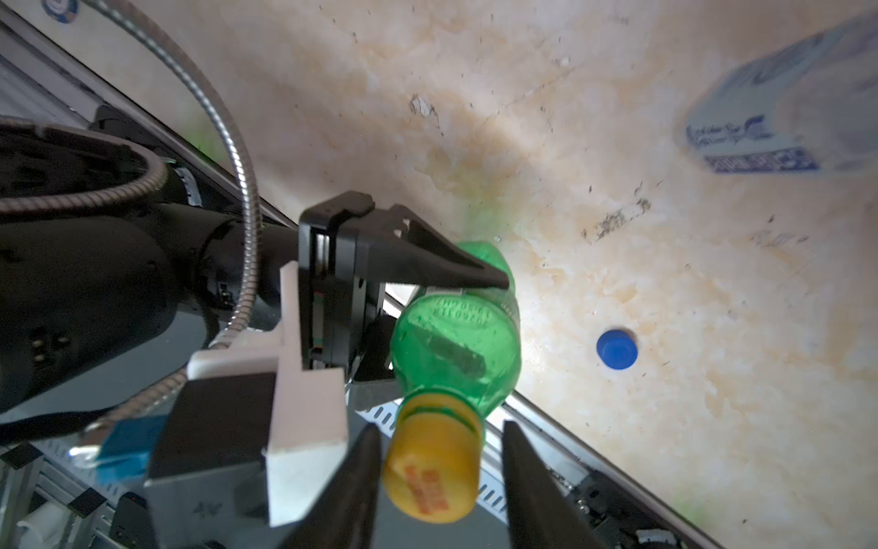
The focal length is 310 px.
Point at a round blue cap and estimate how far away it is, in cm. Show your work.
Location: (616, 348)
Edges: (603, 360), (631, 338)
Span in pixels = √((631 − 603)² + (360 − 338)²) = 36 px
Real span ≈ 3.1 cm
Depth = focal length × real span ÷ span in pixels = 310 × 3.1 ÷ 36 = 26.7 cm
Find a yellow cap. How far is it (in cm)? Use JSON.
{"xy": [433, 467], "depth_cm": 8.5}
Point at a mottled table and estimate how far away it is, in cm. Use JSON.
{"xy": [666, 239], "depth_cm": 26.3}
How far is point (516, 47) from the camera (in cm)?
24.6
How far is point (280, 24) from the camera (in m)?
0.267
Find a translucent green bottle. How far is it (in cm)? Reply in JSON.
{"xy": [456, 341], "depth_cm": 13.0}
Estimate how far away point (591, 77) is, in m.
0.244
